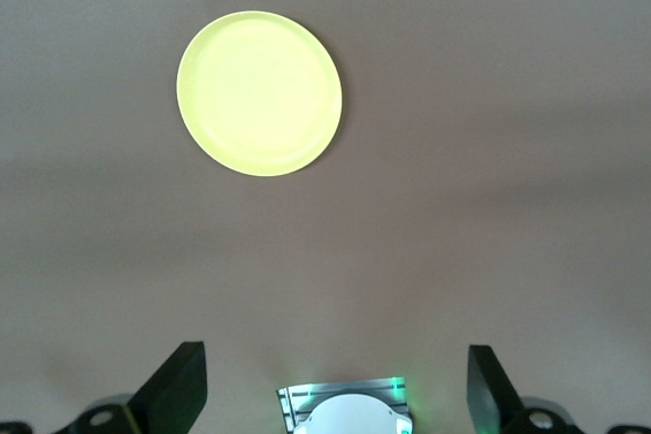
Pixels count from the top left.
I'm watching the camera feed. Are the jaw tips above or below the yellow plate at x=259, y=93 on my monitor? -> below
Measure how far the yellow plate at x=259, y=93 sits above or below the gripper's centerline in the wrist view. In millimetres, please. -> up 133 mm
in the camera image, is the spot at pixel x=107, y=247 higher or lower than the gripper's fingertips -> higher
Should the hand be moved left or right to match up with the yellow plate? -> left
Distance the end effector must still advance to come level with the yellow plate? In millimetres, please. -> about 364 mm
